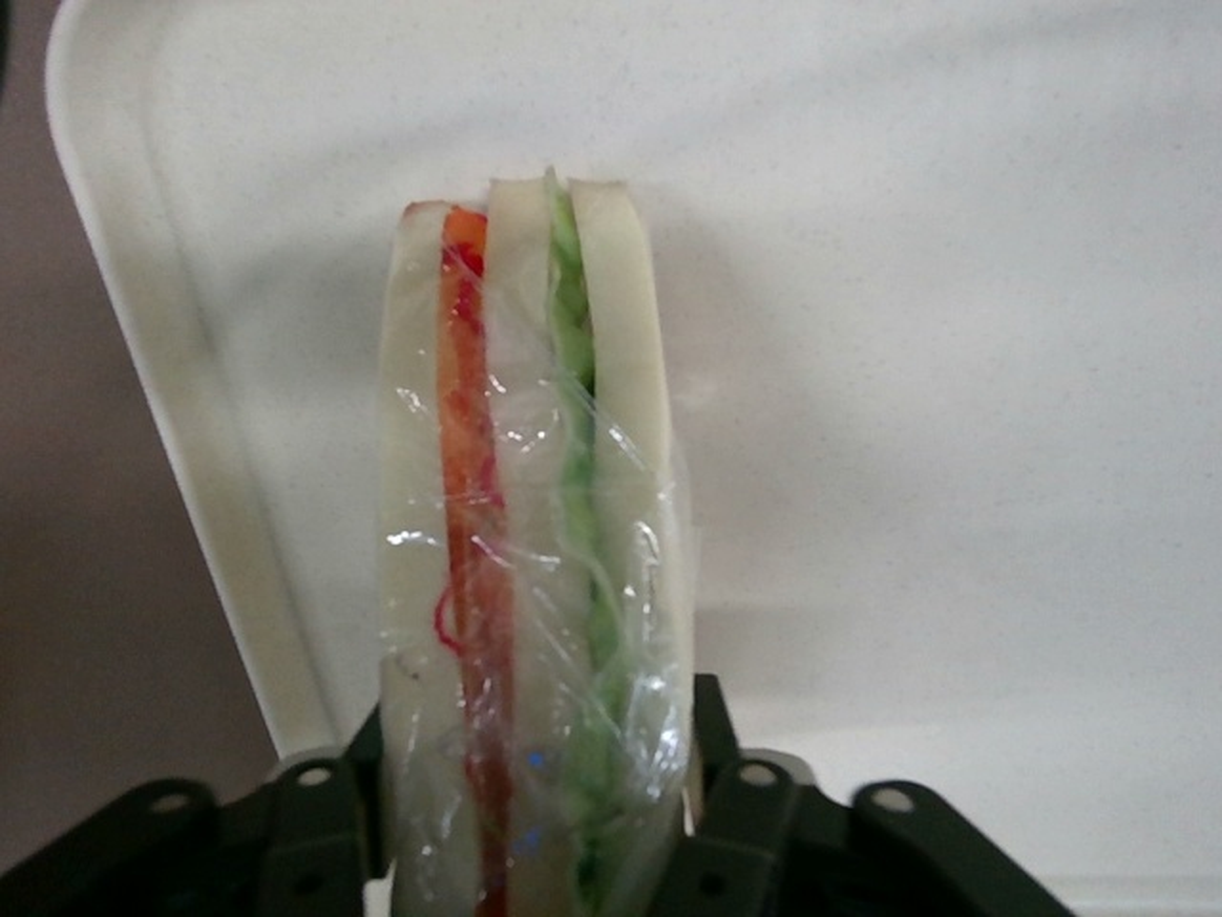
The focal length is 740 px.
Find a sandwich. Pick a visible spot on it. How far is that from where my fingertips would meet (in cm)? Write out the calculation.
Where the fingertips would meet: pixel (561, 706), depth ≈ 16.3 cm
Sandwich: pixel (537, 591), depth ≈ 11.3 cm
Forward = object depth − fingertip depth = 11.3 − 16.3 = -5.0 cm
Right of the fingertips ≈ 0.0 cm
Down from the fingertips ≈ -3.4 cm
Straight-line distance = √(forward² + right² + down²) = √((-5.0)² + 0.0² + (-3.4)²) = 6.0 cm
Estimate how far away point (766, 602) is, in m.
0.18
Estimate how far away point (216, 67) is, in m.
0.14
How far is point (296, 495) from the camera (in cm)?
18.0
